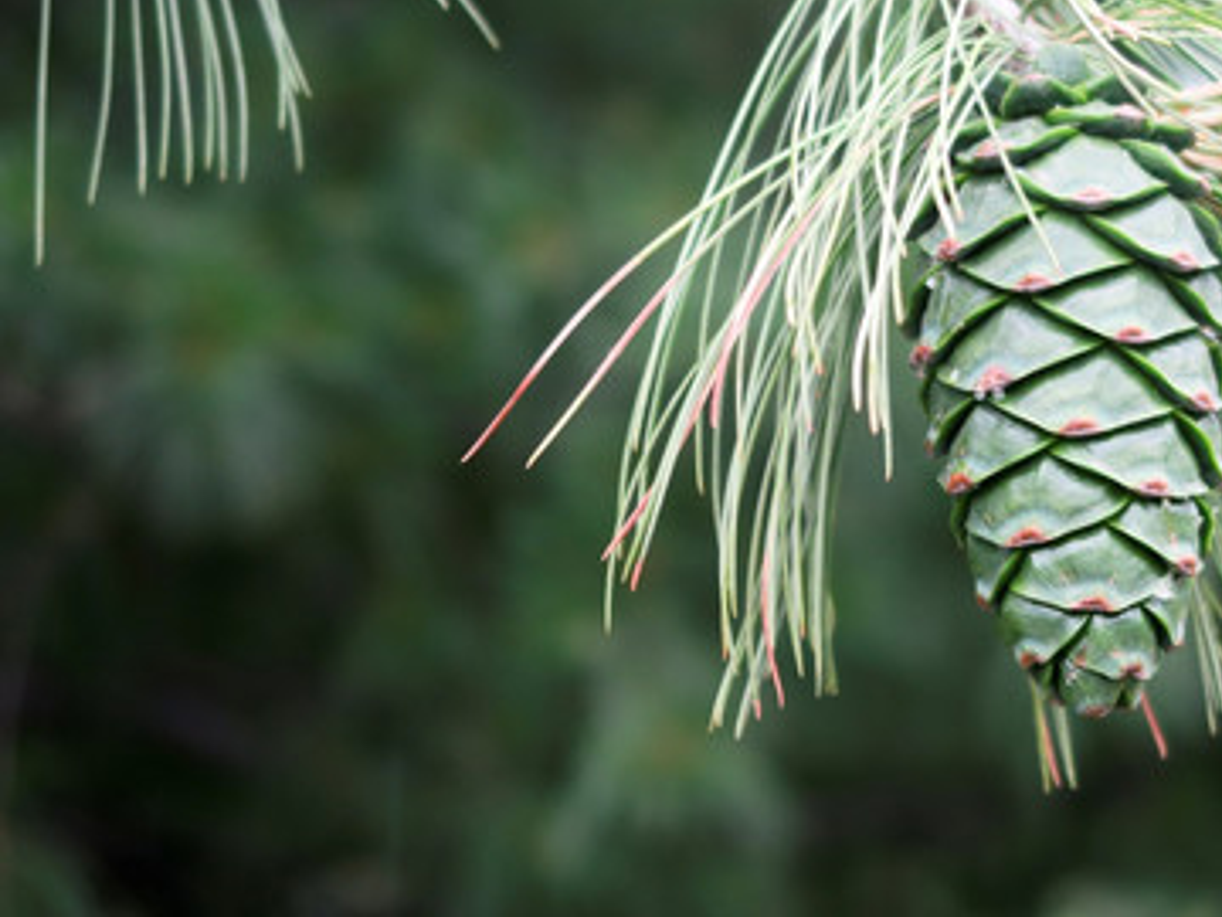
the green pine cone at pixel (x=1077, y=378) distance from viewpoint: 18 inches
